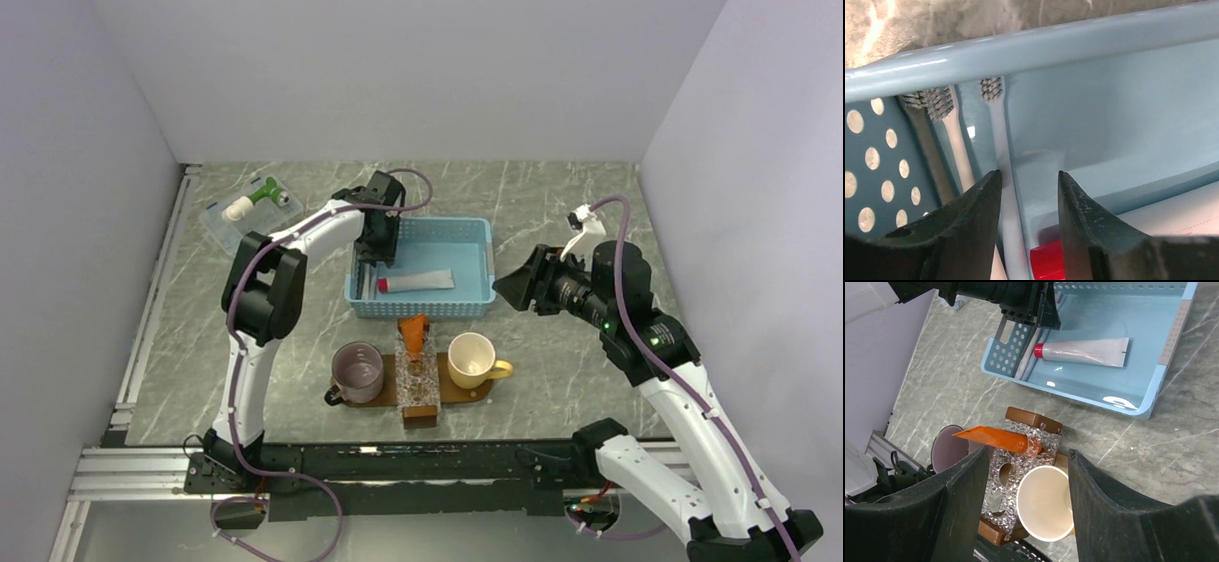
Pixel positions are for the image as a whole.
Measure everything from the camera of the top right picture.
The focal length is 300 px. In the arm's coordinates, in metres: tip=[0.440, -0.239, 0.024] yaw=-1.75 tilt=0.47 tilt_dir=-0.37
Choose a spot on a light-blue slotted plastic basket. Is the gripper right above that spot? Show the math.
Light-blue slotted plastic basket: pixel (1039, 42)
Where the gripper would land: (1028, 170)
Gap right in the image ≈ -0.002 m
Gap up in the image ≈ 0.072 m
Image right, in the arm's axes = (cos(yaw), sin(yaw)) = (cos(-1.75), sin(-1.75)) = (-0.178, -0.984)
Image up, in the arm's axes = (-sin(yaw), cos(yaw)) = (0.984, -0.178)
Move = gap right * image right + gap up * image up = -0.002 * (-0.178, -0.984) + 0.072 * (0.984, -0.178) = (0.071, -0.011) m
Target = tip + move = (0.440, -0.239) + (0.071, -0.011) = (0.511, -0.250) m
Length of the move = sqrt(0.071^2 + (-0.011)^2) = 0.072 m
Lined up (within 0.02 m)? 0.072 >= 0.02, so no
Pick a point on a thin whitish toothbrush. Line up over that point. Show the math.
Thin whitish toothbrush: pixel (1000, 133)
Where the gripper would land: (1028, 170)
Gap right in the image ≈ -0.013 m
Gap up in the image ≈ 0.022 m
Image right, in the arm's axes = (cos(yaw), sin(yaw)) = (cos(-1.75), sin(-1.75)) = (-0.178, -0.984)
Image up, in the arm's axes = (-sin(yaw), cos(yaw)) = (0.984, -0.178)
Move = gap right * image right + gap up * image up = -0.013 * (-0.178, -0.984) + 0.022 * (0.984, -0.178) = (0.024, 0.009) m
Target = tip + move = (0.440, -0.239) + (0.024, 0.009) = (0.464, -0.230) m
Length of the move = sqrt(0.024^2 + 0.009^2) = 0.026 m
Lined up to begin with (within 0.02 m)? 0.026 >= 0.02, so no
